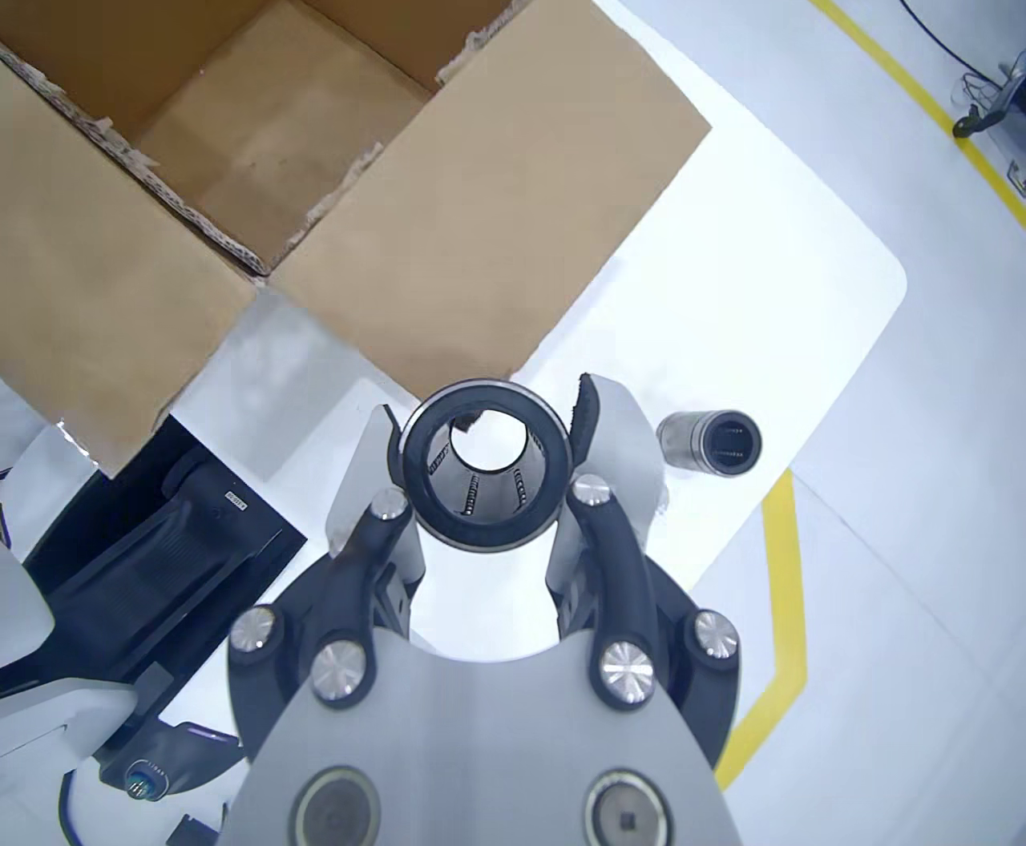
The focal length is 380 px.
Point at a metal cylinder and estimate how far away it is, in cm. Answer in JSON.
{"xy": [416, 477], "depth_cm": 10.1}
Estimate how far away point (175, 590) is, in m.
0.56
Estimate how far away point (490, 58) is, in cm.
18.9
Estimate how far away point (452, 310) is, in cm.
18.7
